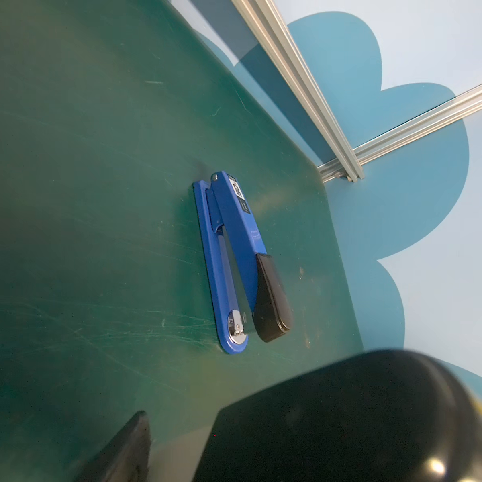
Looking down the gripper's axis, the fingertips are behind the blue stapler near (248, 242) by 14.4 cm.
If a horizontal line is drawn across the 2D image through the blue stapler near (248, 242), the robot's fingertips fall below it.
